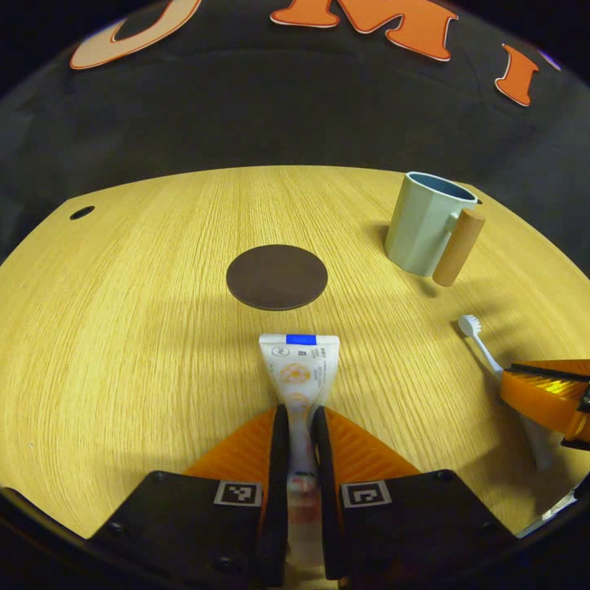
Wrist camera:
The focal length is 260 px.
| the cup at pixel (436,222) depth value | 21 centimetres |
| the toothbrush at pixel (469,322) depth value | 19 centimetres |
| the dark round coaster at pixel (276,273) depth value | 24 centimetres |
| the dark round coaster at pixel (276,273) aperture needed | 9 centimetres |
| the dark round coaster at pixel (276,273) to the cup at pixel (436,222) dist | 16 centimetres |
